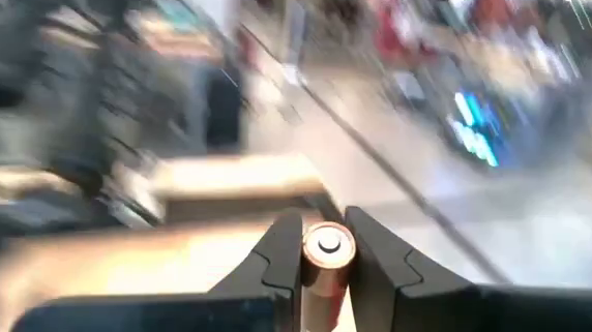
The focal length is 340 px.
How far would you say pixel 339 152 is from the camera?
266.7 centimetres

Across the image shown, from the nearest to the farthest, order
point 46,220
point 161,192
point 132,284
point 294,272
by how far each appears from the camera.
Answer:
point 294,272
point 46,220
point 132,284
point 161,192

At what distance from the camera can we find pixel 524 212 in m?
2.245

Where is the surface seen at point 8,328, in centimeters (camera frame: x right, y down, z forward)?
(-30.9, 17.5, 34.8)

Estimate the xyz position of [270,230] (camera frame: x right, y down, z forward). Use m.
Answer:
(-0.006, 0.016, 0.085)

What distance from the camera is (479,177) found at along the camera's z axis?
2.601 m

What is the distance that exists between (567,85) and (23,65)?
143.83 inches

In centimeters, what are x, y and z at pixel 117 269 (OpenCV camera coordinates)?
(-23.5, 13.7, 43.1)

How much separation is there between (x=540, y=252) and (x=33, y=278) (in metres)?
2.301

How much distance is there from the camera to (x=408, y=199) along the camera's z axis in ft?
7.290

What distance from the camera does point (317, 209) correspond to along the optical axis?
579 millimetres

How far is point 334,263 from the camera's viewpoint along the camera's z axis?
0.270 feet

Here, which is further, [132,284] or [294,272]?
[132,284]

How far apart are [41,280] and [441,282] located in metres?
0.498

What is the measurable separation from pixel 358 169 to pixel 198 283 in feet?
7.000

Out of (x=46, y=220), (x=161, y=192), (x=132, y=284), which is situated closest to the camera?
(x=46, y=220)

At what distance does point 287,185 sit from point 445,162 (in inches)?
97.25

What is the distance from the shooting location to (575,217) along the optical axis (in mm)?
2271

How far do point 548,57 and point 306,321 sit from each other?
11.809 ft

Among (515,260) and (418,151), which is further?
(418,151)

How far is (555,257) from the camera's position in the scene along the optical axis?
1889 millimetres

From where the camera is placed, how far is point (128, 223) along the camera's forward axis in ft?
1.631

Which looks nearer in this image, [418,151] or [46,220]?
[46,220]
